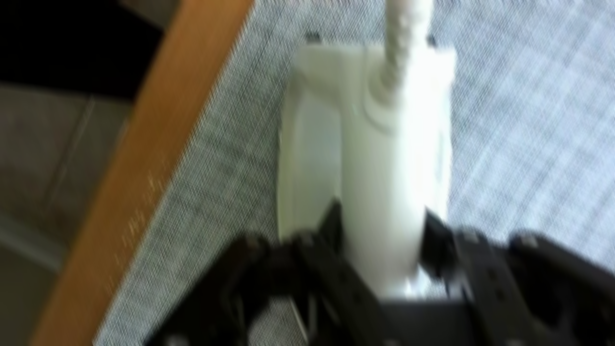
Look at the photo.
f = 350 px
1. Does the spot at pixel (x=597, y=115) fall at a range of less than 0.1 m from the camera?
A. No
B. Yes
A.
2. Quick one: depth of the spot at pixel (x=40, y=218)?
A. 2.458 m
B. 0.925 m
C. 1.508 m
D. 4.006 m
B.
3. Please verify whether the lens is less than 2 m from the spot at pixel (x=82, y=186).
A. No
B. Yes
B.
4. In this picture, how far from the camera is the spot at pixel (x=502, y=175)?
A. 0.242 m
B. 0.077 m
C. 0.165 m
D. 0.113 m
A.
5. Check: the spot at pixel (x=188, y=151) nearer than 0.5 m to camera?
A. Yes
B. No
A.
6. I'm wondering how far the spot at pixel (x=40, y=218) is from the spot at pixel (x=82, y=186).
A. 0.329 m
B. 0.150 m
B.
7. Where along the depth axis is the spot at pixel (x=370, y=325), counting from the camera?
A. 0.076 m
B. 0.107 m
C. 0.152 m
A.
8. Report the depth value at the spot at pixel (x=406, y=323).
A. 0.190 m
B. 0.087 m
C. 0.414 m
B.
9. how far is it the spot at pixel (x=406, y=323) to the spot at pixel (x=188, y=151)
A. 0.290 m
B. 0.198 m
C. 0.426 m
B.
